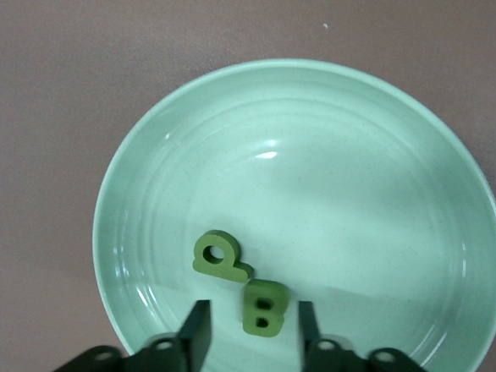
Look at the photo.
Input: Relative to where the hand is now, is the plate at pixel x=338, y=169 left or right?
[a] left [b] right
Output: [b]
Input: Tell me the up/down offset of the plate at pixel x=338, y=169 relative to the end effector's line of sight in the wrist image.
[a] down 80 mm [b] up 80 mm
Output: [b]
